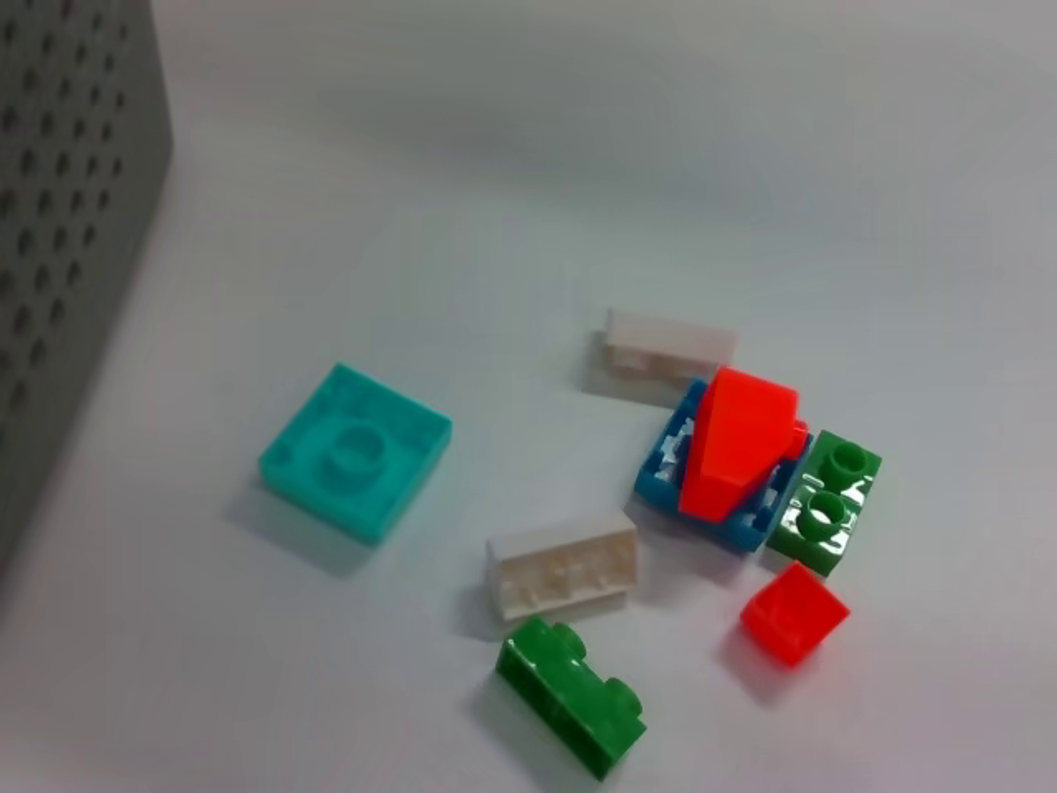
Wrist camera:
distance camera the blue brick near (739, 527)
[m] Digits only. 0.225
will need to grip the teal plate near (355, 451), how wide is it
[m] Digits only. 0.033
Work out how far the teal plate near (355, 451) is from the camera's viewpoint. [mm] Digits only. 226
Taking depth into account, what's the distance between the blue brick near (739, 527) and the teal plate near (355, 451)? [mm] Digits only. 88
